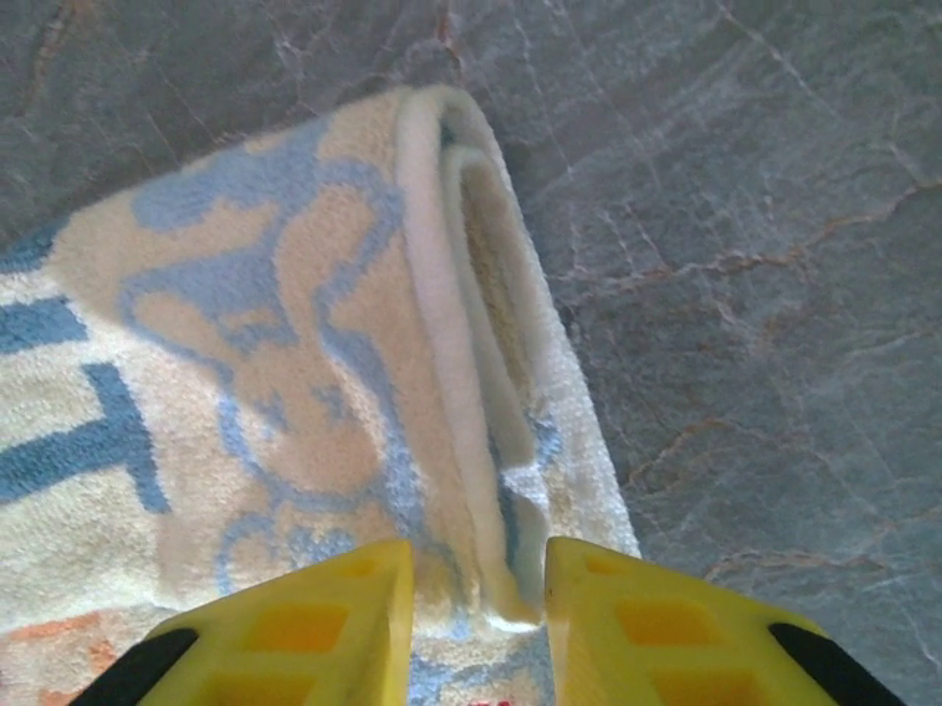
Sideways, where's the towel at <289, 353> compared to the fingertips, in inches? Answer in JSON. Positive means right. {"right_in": -1.3}
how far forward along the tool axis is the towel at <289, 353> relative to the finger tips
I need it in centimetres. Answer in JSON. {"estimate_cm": 2.2}
